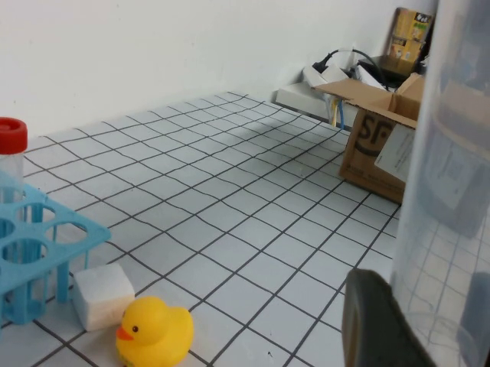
Can I get the width of the white block located at (102, 295)? Answer in cm.

4.2cm

Could you estimate how far the yellow duck located at (155, 329) is from the camera? Answer in cm.

27.8cm

Determine the distance from the yellow duck located at (155, 329) to the white block located at (102, 295). Answer in cm.

4.8cm

